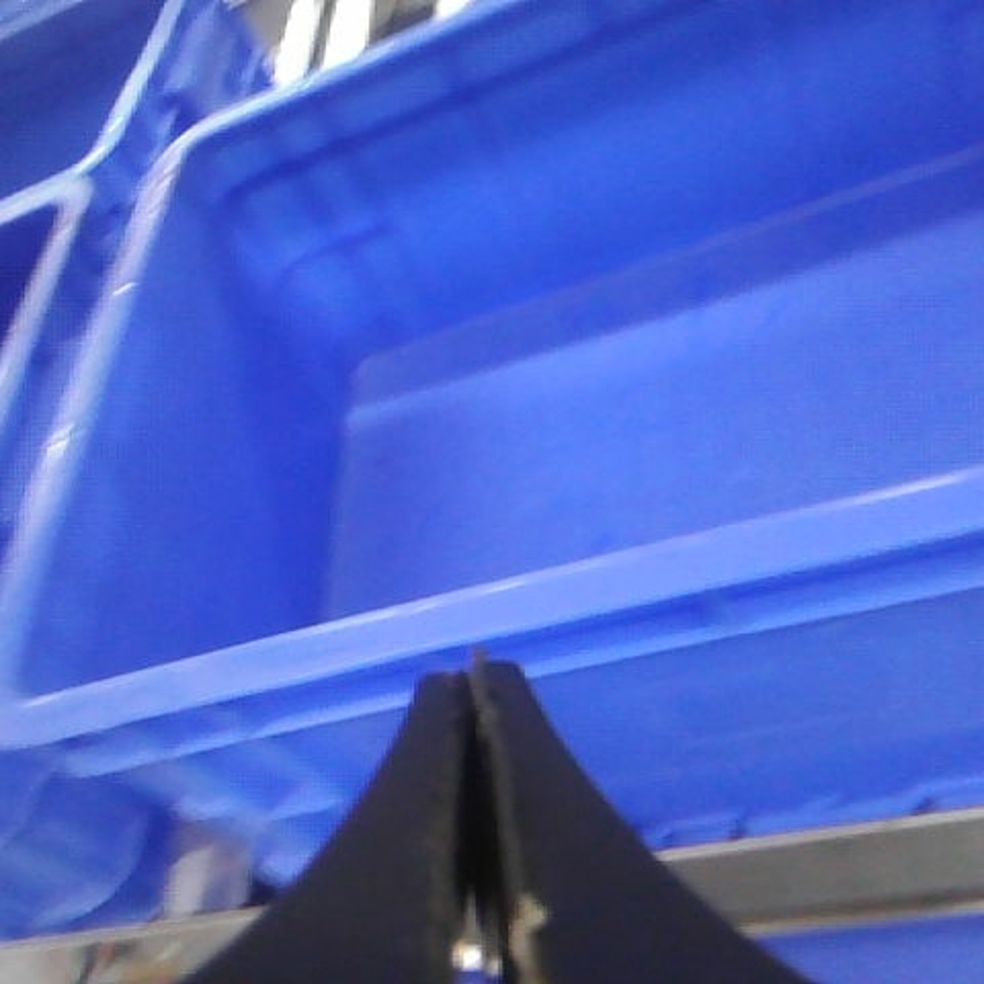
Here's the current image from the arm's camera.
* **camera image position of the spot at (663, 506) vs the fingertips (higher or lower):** Higher.
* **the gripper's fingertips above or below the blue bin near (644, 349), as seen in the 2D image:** Below.
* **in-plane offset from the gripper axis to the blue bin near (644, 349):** Right: 8.9 centimeters, down: 4.9 centimeters.
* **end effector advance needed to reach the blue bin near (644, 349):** 39.0 centimeters.
